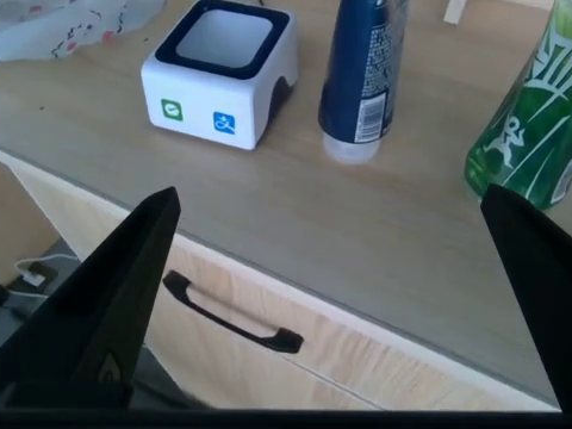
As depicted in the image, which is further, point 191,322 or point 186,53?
point 191,322

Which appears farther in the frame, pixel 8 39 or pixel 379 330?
pixel 8 39

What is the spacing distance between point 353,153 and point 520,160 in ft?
0.378

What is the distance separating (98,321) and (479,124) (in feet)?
1.177

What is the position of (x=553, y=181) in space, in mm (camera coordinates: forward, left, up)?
(246, -175, 21)

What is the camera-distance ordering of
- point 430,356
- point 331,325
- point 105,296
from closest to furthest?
point 105,296, point 430,356, point 331,325

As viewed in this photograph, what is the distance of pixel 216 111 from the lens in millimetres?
302

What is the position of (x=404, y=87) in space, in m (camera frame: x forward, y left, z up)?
(0.379, -0.117, 0.125)

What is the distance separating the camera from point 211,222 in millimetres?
289

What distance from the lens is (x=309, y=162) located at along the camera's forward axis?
0.319m

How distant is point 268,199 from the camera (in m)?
0.299

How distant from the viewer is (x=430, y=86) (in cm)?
38.1

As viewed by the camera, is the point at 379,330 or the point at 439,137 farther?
the point at 439,137

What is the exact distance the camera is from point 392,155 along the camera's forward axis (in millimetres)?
324

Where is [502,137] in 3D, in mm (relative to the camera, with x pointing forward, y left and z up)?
(246, -140, 50)

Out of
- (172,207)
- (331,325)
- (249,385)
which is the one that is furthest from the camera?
(249,385)

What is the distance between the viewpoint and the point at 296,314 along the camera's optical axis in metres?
0.292

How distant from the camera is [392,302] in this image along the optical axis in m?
0.252

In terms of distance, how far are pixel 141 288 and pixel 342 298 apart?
18.0cm

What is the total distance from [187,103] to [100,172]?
89mm

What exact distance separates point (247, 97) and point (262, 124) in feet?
0.114

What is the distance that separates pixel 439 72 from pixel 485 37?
0.098 meters

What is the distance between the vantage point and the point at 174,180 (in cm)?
31.1
